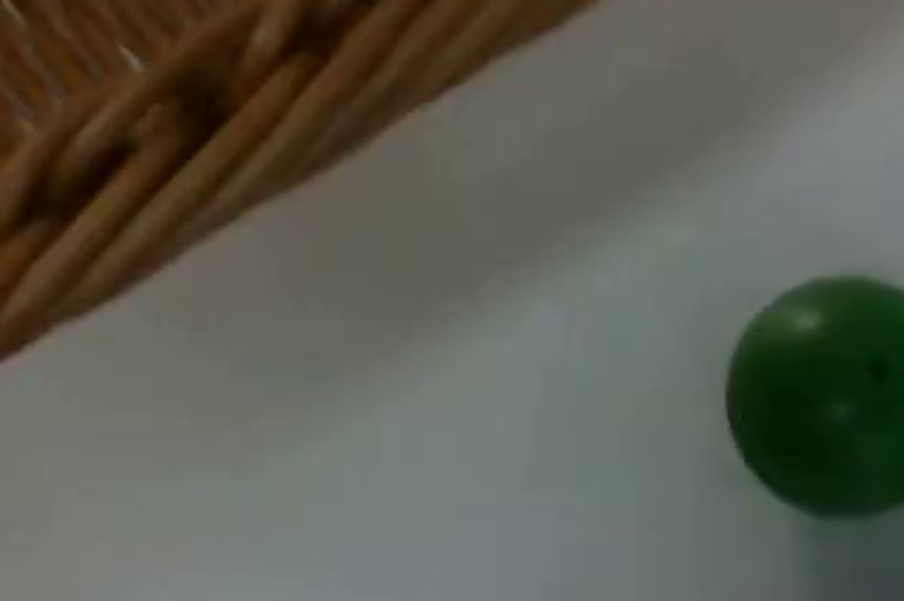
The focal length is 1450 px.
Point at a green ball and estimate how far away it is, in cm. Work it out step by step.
Pixel: (847, 380)
Opposite edges: (847, 277), (847, 516)
Size in the image = 516 − 277 = 239 px
Real size ≈ 4.3 cm
Distance = focal length × real size / size in the image = 1450 × 4.3 / 239 = 26.1 cm
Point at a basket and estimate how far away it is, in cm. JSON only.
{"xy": [5, 96], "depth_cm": 31.6}
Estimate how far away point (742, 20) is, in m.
0.315
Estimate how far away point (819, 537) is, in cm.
28.8
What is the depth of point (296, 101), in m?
0.202
